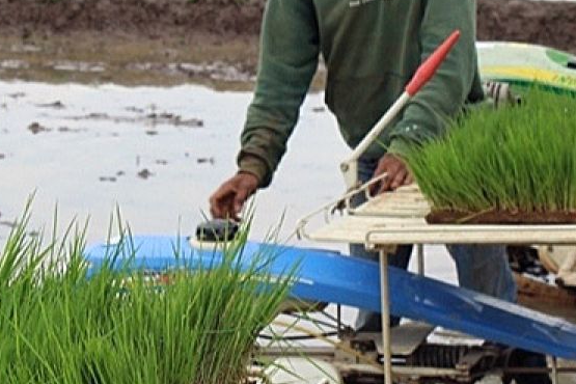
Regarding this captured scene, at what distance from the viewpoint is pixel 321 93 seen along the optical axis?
19994 millimetres

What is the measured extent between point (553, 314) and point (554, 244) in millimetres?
3550

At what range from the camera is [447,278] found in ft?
43.6

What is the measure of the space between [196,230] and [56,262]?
174 centimetres

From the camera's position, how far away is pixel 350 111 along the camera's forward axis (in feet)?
29.2

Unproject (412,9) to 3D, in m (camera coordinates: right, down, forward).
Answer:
(0.30, -0.44, 8.57)

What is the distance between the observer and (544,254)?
11.4 m

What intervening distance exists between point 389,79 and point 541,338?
3.14 feet

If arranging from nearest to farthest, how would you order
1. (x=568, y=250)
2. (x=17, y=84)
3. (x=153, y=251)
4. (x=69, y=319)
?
(x=69, y=319), (x=153, y=251), (x=568, y=250), (x=17, y=84)

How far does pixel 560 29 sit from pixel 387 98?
1324 cm

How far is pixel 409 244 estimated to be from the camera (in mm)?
7827

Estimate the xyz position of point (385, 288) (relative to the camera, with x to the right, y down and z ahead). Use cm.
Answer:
(21, 21, 765)

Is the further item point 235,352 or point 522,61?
point 522,61

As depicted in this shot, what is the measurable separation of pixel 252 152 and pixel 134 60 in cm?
1349

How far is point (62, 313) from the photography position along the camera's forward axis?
17.5 feet

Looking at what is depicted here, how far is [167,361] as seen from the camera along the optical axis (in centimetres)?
541

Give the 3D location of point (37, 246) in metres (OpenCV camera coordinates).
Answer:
(-0.43, 0.09, 6.08)

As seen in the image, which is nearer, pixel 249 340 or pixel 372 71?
pixel 249 340

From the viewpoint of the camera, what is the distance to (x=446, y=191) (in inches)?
315

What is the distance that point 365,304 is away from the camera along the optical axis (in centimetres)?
783

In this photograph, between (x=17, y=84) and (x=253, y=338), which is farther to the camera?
(x=17, y=84)

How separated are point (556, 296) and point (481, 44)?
1471mm

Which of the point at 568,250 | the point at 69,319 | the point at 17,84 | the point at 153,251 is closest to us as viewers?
the point at 69,319
